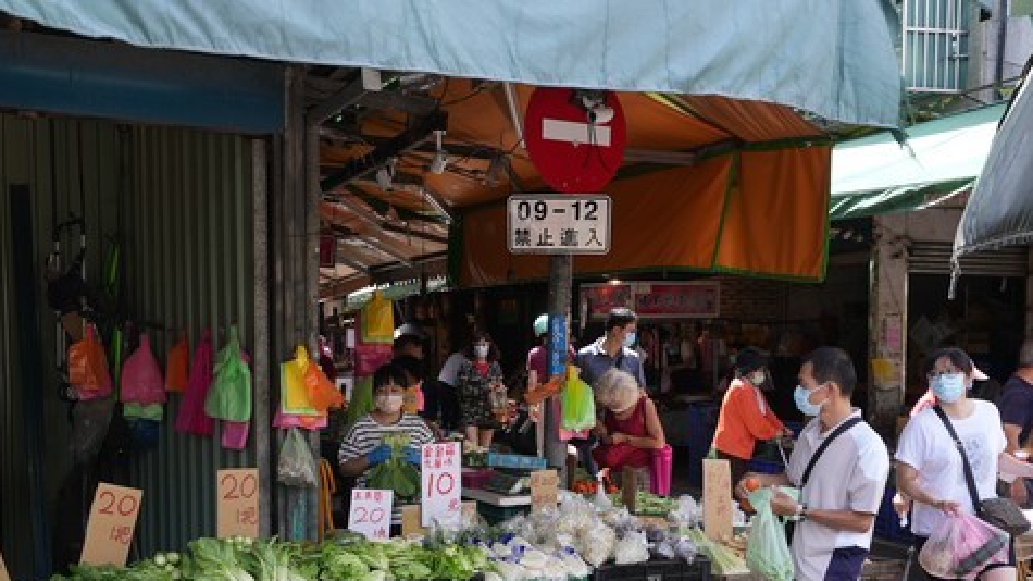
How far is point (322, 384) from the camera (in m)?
6.703
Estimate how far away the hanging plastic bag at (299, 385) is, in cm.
668.0
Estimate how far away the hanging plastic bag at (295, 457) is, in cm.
681.6
